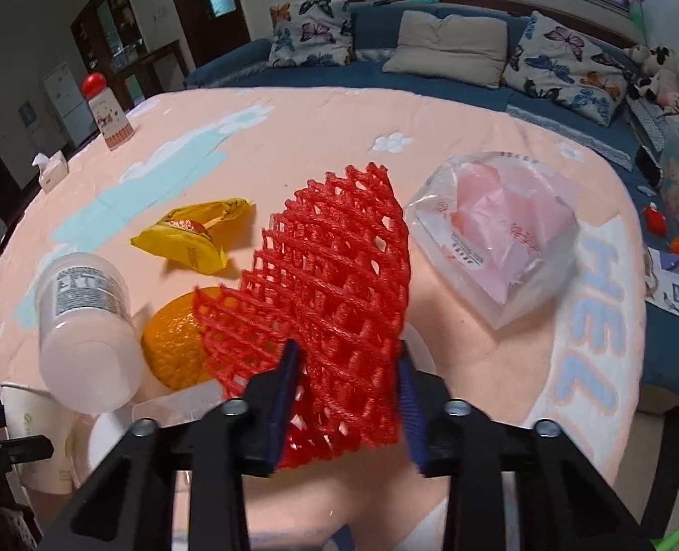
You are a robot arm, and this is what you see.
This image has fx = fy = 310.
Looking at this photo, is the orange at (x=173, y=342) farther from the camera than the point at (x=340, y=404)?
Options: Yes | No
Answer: Yes
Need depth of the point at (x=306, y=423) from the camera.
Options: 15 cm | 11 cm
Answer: 11 cm
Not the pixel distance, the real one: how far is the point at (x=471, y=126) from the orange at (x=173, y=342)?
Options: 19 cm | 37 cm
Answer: 37 cm
